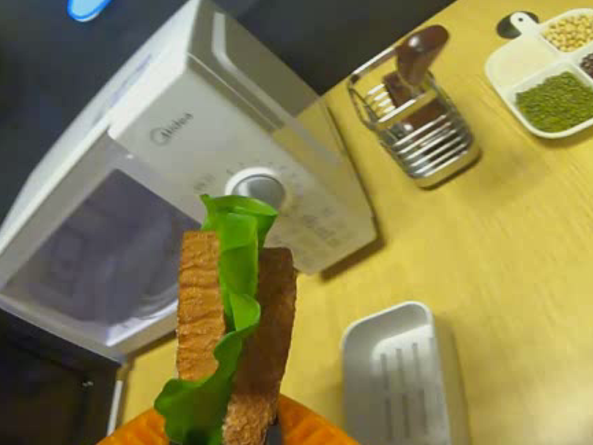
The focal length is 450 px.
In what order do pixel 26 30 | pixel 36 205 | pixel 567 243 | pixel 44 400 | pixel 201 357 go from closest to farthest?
pixel 201 357
pixel 567 243
pixel 36 205
pixel 44 400
pixel 26 30

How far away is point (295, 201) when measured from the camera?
338 millimetres

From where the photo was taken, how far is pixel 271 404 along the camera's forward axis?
11.7cm

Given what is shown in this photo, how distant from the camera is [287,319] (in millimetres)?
139

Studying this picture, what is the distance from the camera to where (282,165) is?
0.31 m

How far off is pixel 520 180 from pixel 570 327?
0.476 ft

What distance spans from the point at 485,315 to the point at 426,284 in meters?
0.06

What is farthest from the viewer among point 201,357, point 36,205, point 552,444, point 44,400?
point 44,400

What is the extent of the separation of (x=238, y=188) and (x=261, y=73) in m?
0.14

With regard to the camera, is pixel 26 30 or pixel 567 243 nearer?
pixel 567 243

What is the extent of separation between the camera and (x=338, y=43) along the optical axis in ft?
1.84

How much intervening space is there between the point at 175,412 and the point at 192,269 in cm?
5.4

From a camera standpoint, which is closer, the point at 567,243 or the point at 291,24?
the point at 567,243

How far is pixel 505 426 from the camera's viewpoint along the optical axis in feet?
0.76

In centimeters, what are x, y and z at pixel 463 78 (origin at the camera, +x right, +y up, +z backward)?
(18.9, 17.4, -43.5)

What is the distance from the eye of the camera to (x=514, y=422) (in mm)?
229

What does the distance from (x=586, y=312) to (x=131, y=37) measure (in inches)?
24.54

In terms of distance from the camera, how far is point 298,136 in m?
0.34

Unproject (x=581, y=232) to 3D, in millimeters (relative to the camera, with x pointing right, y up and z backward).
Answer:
(208, -9, -269)

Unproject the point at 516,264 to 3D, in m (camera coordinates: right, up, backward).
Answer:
(0.165, -0.035, -0.296)

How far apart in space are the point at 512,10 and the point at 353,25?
0.22 meters

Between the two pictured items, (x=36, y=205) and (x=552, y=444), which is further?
(x=36, y=205)

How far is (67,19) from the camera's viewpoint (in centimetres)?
49.5
